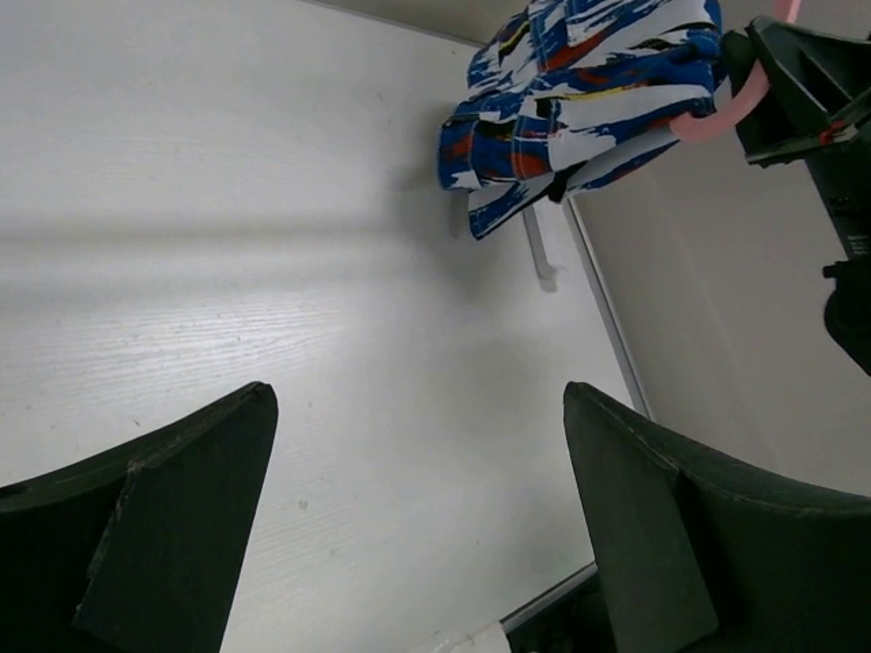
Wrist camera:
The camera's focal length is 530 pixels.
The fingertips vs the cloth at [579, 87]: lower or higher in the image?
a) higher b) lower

b

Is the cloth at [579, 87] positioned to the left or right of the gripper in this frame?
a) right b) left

a

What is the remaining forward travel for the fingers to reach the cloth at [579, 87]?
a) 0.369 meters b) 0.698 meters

a

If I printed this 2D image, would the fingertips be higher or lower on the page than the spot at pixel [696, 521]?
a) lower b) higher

b

